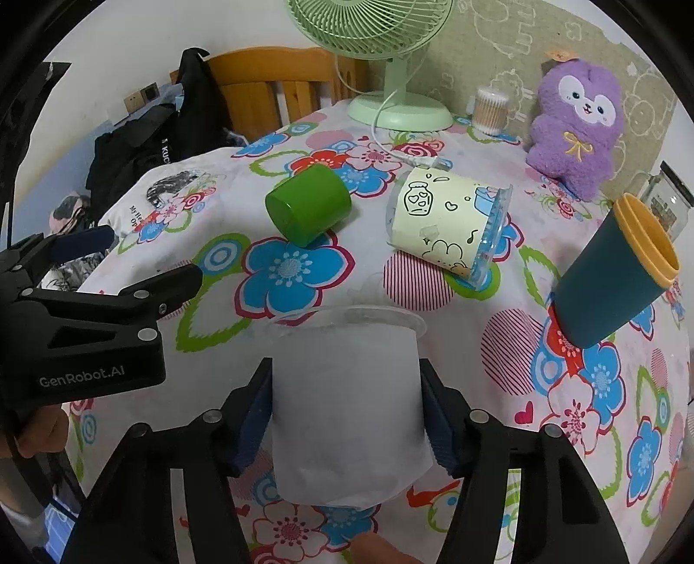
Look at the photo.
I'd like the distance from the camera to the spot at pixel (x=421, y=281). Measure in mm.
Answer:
185
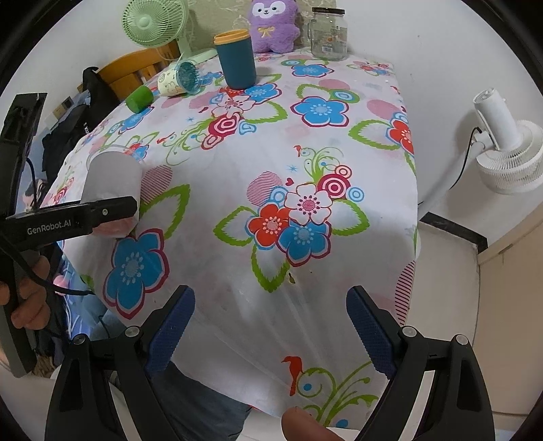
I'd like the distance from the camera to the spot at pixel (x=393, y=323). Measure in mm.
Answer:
73
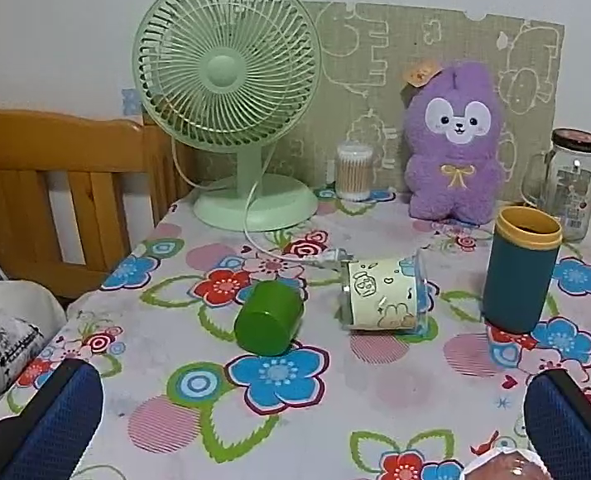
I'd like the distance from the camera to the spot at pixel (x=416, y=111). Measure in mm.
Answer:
673
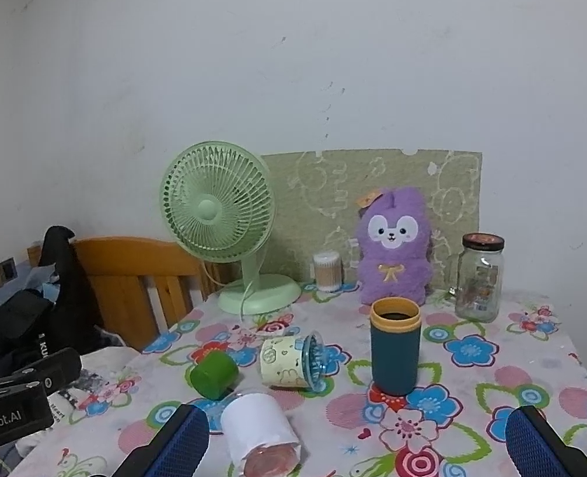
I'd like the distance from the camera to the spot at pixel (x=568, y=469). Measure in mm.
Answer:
53
